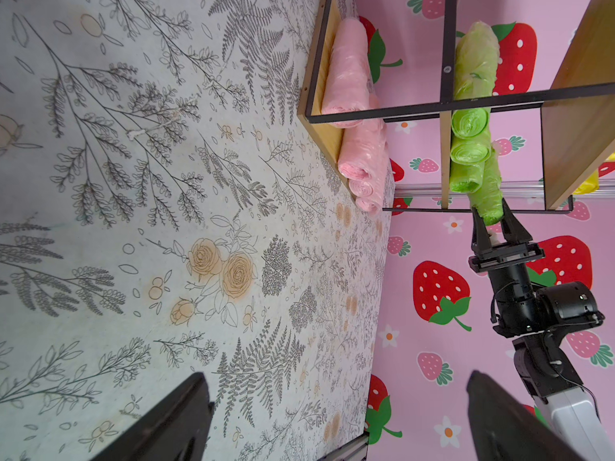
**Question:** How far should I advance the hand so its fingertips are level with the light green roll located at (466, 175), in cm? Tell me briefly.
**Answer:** About 34.6 cm.

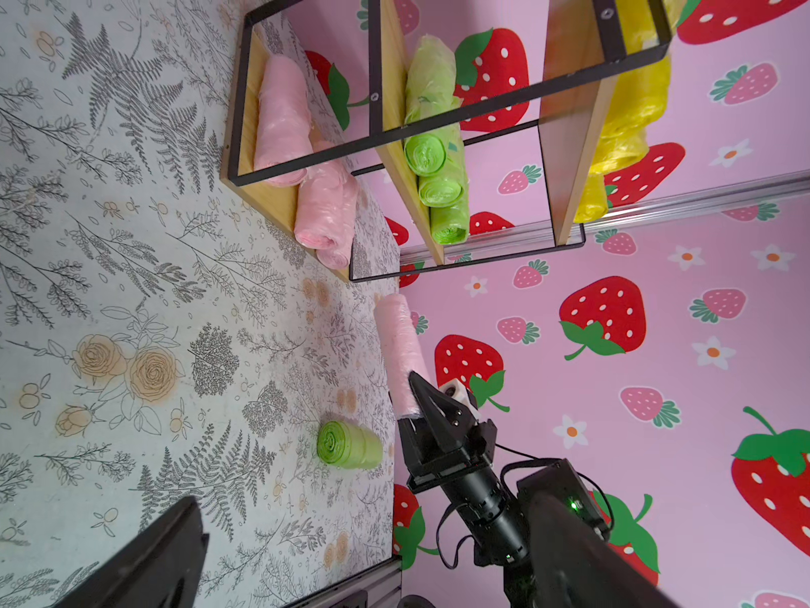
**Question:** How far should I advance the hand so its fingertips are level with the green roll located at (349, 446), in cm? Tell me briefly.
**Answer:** About 26.4 cm.

